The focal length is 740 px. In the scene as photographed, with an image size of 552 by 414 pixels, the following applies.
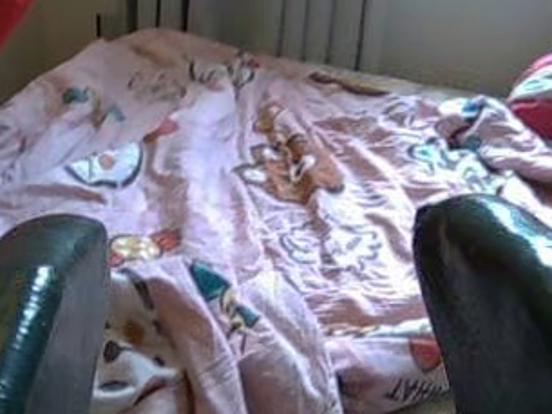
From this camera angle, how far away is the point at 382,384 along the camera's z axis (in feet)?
2.227

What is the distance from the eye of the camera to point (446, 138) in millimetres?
1328

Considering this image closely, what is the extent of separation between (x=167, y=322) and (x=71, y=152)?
1.839 ft

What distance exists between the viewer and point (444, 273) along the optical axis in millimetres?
94

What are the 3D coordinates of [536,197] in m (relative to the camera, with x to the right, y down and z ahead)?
(0.404, -0.012, 1.156)

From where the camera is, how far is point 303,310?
0.684 meters

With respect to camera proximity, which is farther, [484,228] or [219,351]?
[219,351]

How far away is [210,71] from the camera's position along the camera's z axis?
148.7 cm

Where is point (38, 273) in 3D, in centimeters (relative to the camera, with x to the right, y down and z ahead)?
(-2.5, 0.7, 7.5)

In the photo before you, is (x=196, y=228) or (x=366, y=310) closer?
(x=366, y=310)

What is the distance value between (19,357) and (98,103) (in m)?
1.232

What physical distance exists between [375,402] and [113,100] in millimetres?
810

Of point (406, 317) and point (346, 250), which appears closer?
point (406, 317)

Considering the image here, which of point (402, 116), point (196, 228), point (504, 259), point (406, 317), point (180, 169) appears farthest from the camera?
point (402, 116)

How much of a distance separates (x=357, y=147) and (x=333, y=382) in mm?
641

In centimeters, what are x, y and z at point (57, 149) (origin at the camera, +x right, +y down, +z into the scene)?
(-32.3, -8.4, 107.7)

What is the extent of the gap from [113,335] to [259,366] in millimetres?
124

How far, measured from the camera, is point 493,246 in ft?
0.263

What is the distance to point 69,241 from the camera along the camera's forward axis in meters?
0.086

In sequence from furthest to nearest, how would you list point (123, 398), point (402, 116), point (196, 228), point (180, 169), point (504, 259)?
point (402, 116)
point (180, 169)
point (196, 228)
point (123, 398)
point (504, 259)

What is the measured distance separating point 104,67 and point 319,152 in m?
0.478

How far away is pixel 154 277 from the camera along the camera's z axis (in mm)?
603

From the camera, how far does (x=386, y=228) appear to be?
39.86 inches
